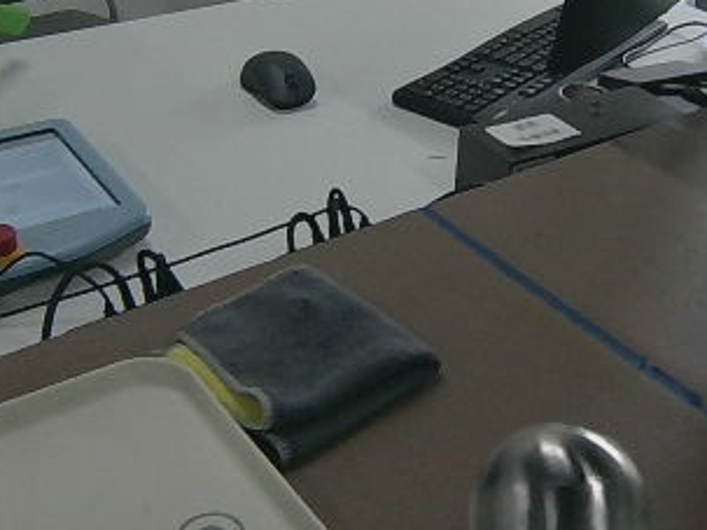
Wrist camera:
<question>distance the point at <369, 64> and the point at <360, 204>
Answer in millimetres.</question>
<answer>Approximately 444 mm.</answer>
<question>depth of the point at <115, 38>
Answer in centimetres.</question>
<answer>Depth: 153.4 cm.</answer>
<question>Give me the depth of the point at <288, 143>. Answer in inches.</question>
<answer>I'd say 50.4 in.</answer>
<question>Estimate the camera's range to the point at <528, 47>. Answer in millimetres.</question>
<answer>I'd estimate 1573 mm.</answer>
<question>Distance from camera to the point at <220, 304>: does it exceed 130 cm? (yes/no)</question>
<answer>No</answer>
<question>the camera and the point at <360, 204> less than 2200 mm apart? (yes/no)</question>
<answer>Yes</answer>
